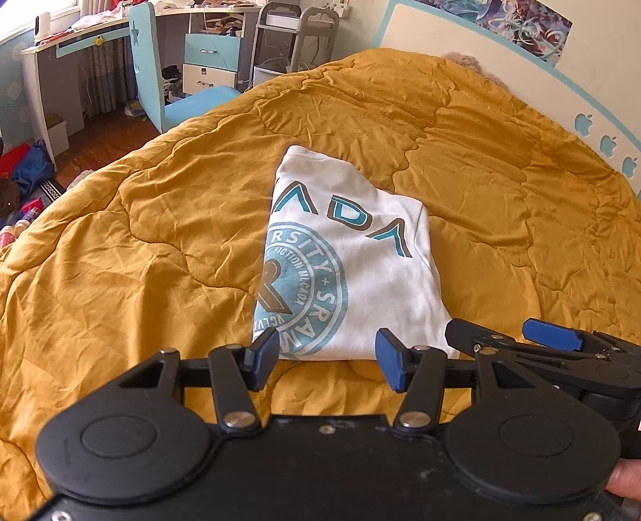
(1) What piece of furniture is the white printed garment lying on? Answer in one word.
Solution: Bed
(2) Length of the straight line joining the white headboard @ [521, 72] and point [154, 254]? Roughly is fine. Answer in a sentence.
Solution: The Euclidean distance from the white headboard @ [521, 72] to point [154, 254] measures 56 inches.
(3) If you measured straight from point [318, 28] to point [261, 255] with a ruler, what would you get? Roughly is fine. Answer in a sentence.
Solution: distance from point [318, 28] to point [261, 255] is roughly 44 inches
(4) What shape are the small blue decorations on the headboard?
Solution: Apple shapes
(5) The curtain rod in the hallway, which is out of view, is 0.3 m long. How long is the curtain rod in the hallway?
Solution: The curtain rod in the hallway is 0.3 m long.
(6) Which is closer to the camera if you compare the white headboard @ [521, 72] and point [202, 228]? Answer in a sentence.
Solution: In this photo, of the white headboard @ [521, 72] and point [202, 228], the one closer to the camera is point [202, 228].
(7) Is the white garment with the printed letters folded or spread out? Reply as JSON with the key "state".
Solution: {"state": "folded"}
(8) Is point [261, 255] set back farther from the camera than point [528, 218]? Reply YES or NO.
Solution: NO
